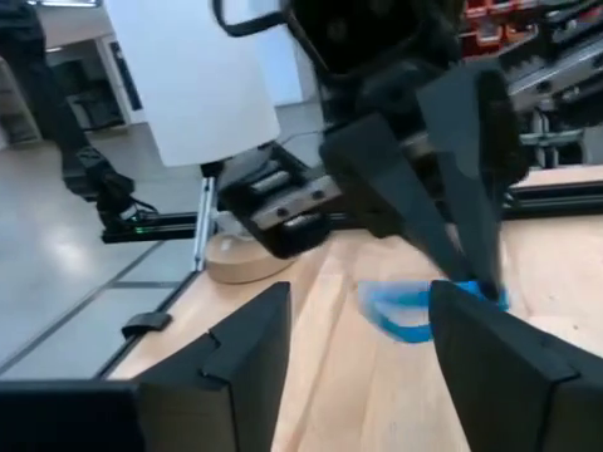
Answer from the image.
the point at (44, 284) camera distance = 290.1 cm
depth to the point at (266, 334) = 7.7 cm
larger camera distance the point at (460, 323) or the point at (430, 266) = the point at (430, 266)
far object the point at (408, 252) vs the point at (413, 373) = the point at (408, 252)
the point at (412, 363) z-depth = 36.6 cm
estimated 3D distance, the point at (44, 284) to the point at (413, 373) = 318.6 cm
